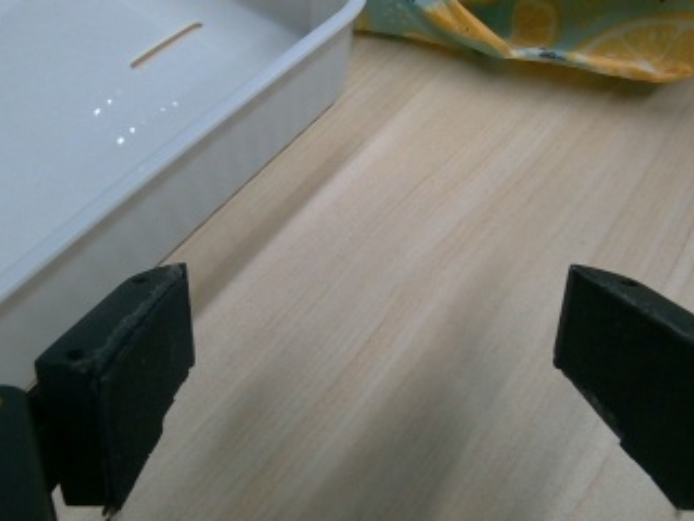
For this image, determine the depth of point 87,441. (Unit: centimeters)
About 6.0 centimeters
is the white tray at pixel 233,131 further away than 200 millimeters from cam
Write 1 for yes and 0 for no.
0
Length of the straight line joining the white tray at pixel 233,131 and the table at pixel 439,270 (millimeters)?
About 72 millimeters
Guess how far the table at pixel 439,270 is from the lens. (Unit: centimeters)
About 14.4 centimeters
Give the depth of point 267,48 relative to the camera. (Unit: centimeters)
About 18.3 centimeters
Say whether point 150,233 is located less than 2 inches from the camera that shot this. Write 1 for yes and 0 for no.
0
